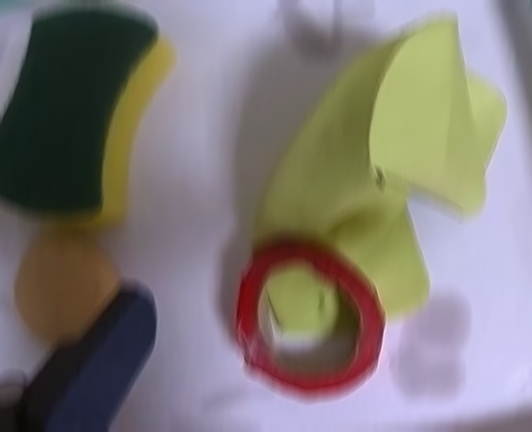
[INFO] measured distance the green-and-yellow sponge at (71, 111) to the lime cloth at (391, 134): 13.5 centimeters
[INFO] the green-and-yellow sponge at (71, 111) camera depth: 18.3 centimeters
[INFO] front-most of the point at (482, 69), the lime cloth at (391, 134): the lime cloth at (391, 134)
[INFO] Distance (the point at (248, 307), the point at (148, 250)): 5.6 centimeters
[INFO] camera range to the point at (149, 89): 20.7 centimeters
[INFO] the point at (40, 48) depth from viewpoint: 19.4 centimeters
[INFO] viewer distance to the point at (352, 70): 12.5 centimeters
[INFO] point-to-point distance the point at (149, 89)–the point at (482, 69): 15.6 centimeters
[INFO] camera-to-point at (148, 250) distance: 19.8 centimeters
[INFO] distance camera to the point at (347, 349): 17.8 centimeters
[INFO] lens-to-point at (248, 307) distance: 16.8 centimeters
